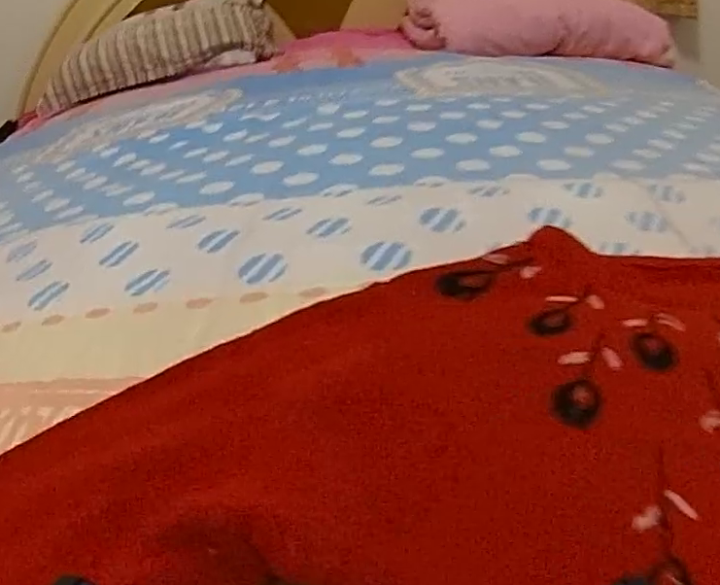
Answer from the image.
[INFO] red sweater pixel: (x=462, y=476)
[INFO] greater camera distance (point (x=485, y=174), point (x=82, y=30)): point (x=82, y=30)
